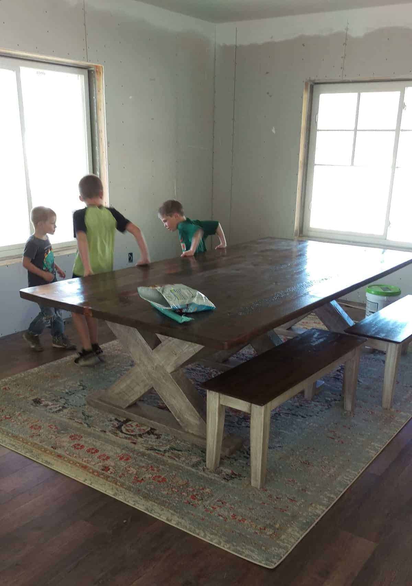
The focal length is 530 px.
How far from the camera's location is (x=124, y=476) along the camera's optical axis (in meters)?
2.18

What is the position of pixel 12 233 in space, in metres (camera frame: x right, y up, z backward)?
(-1.43, 0.44, -3.89)

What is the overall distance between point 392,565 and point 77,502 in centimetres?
115

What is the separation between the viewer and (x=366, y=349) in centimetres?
377

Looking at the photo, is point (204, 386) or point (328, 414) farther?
point (328, 414)

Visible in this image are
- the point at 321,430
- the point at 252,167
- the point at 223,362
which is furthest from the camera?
the point at 252,167

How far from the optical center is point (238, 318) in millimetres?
2117

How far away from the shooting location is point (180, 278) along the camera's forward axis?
275cm

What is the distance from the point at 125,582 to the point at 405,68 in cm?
430

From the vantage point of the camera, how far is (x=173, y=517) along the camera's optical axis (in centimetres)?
194

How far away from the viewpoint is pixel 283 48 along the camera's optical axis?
16.0ft

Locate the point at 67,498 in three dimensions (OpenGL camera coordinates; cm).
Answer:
(-54, -80, -205)

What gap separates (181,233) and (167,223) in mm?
148

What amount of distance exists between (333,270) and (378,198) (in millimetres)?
2082

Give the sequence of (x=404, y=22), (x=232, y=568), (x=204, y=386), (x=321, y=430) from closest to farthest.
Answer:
1. (x=232, y=568)
2. (x=204, y=386)
3. (x=321, y=430)
4. (x=404, y=22)

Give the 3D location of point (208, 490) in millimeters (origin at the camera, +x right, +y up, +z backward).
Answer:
(12, -793, -2111)

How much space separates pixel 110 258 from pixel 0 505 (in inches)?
65.5

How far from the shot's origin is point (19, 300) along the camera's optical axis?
12.8ft

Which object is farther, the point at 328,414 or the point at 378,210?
the point at 378,210

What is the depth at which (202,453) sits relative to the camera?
2.37 metres

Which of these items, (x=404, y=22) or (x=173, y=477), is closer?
(x=173, y=477)

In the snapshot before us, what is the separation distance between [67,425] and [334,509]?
4.32ft

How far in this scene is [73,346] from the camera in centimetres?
368
